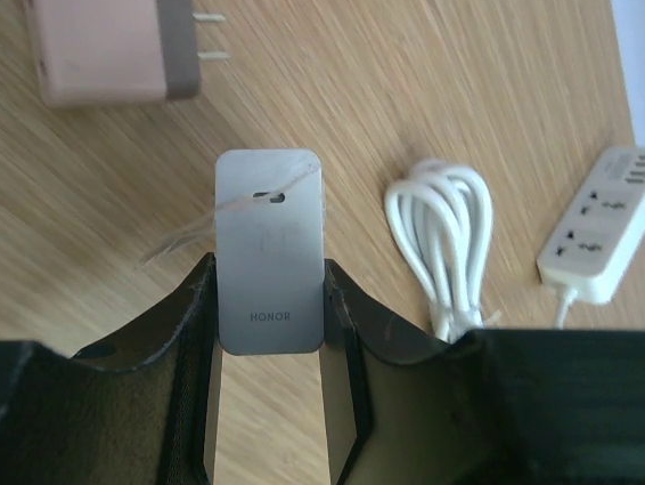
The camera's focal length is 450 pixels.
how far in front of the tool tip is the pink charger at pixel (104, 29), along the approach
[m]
0.038 m
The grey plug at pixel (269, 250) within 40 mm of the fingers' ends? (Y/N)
Y
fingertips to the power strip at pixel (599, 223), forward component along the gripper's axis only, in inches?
5.5 in
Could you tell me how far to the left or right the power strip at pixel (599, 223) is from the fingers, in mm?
Right 261 mm
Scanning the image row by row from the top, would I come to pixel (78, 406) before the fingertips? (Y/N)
N
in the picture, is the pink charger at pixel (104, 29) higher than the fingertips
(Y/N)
Y
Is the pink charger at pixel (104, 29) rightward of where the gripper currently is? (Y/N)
N
